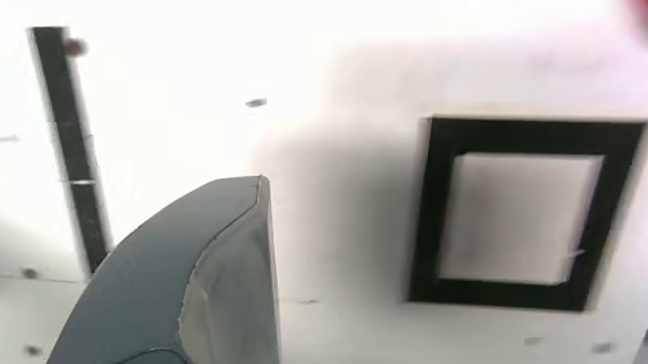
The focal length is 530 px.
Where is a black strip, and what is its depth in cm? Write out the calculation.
Location: (452, 136)
Endpoints: (420, 205), (613, 217)
Size in the image = √((613 − 420)² + (217 − 205)²) = 193 px
True size ≈ 9.2 cm
Depth = focal length × true size / size in the image = 530 × 9.2 / 193 = 25.3 cm
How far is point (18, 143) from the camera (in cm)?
28.3
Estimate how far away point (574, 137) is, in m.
0.237
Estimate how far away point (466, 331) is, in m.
0.296
